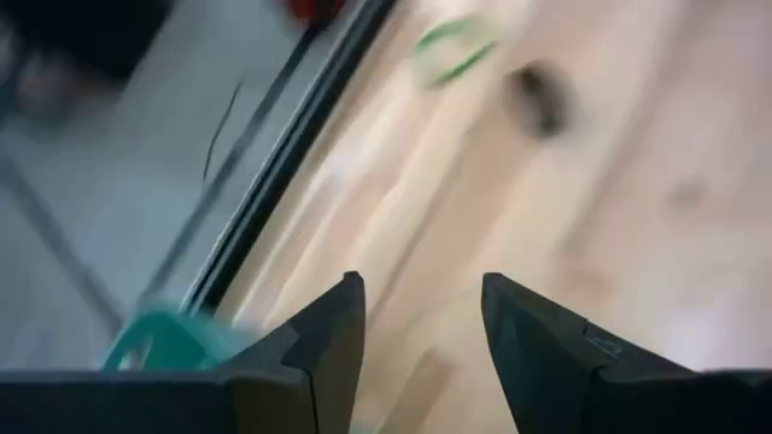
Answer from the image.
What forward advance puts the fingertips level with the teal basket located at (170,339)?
The fingertips would come level with the teal basket located at (170,339) after a forward move of 15.6 cm.
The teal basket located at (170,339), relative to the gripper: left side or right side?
The teal basket located at (170,339) is positioned to the gripper's left.
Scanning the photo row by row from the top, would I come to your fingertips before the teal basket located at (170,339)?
Yes.
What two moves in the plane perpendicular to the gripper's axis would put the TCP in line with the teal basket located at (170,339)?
The alignment correction needed for the teal basket located at (170,339) in the end effector's frame is 18.2 cm left and 13.5 cm down.
